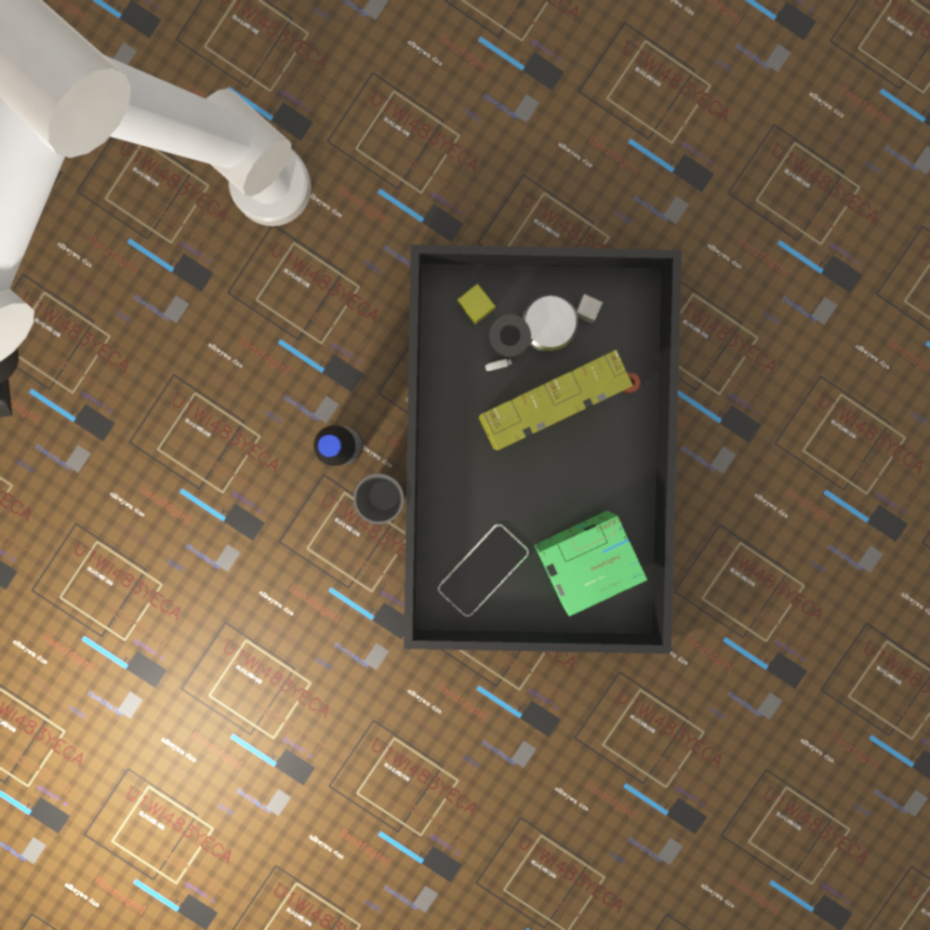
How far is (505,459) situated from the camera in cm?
130.6

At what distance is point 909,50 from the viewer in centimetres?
129.2

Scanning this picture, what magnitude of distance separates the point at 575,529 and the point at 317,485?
0.408 m

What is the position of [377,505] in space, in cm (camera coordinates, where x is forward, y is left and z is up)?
(130.7, 13.8, -6.4)

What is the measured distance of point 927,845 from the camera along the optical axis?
4.357 ft

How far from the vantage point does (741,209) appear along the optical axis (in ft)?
4.261

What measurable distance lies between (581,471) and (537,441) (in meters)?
0.085

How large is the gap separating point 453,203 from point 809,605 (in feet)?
2.779

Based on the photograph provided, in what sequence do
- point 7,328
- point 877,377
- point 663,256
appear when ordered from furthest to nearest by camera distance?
point 877,377, point 663,256, point 7,328

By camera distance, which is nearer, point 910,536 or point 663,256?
point 663,256

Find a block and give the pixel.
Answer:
(476, 303)

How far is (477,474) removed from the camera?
1307 millimetres

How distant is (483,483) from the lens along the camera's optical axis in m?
1.307

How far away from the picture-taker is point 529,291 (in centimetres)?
129.9

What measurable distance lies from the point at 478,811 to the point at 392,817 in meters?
0.137

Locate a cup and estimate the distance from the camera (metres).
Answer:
(378,498), 1.307 metres

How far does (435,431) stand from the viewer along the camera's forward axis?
51.37 inches

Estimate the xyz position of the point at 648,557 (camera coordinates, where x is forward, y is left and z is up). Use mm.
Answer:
(1311, -290, -146)

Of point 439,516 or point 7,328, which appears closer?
point 7,328
